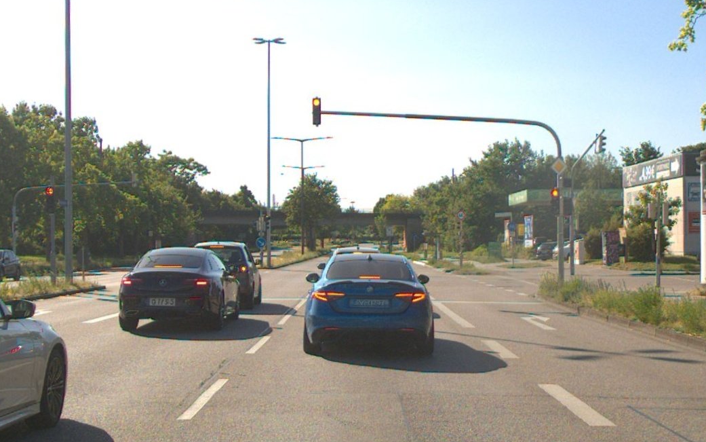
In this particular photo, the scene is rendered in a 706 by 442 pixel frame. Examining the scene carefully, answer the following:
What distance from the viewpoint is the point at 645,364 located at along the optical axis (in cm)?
1495

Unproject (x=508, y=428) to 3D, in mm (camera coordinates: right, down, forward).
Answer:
(1345, 1713, 9423)

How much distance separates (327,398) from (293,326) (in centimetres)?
1002

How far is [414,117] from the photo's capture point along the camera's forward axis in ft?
116

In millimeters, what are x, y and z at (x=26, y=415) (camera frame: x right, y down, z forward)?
(-2513, 1427, 8465)

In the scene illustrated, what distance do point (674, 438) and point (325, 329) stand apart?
6975 mm

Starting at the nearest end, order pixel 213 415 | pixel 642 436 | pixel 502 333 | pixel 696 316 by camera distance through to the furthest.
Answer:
1. pixel 642 436
2. pixel 213 415
3. pixel 696 316
4. pixel 502 333

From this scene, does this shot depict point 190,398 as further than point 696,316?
No

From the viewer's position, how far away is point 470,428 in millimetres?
9455

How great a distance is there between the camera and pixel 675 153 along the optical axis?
6709 cm

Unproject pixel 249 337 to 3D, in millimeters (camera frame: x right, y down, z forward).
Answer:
(-1761, 1876, 18626)

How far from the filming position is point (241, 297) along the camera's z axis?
76.4ft

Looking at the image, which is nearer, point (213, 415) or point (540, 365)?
point (213, 415)

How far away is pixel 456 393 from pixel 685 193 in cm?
5741

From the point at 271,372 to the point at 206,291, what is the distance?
6103 mm

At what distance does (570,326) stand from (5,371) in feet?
51.3

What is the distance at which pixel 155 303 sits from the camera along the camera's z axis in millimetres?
19268

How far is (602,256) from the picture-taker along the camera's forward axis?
72.2 m

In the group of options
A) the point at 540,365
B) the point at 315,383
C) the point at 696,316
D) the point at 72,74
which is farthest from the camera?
the point at 72,74

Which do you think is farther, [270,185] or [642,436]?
[270,185]

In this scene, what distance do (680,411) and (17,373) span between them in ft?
20.4

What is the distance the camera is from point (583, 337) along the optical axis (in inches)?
762

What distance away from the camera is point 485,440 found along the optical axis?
28.9 feet
